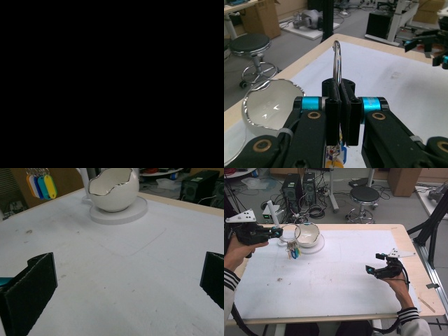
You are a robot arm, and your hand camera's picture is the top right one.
As the crow flies, the bowl near (x=269, y=106) to the point at (x=408, y=53) is 59.9cm.
The bowl near (x=269, y=106) sits 34.3cm from the camera.
Between the point at (x=229, y=74) and the point at (x=356, y=31), the more distant from the lens is the point at (x=356, y=31).
The segment joining the point at (x=229, y=74) and the point at (x=374, y=79) has a length of 161.9cm.
Measured point to point, the point at (x=371, y=49) and the point at (x=356, y=31) are 198.5cm apart.
In camera coordinates, the point at (x=350, y=64) has a depth of 58.6cm.
Of the point at (x=374, y=79) and the point at (x=371, y=49), the more distant from the viewpoint is the point at (x=371, y=49).
From the viewpoint of this photo, the point at (x=426, y=131) is 38.1cm away.
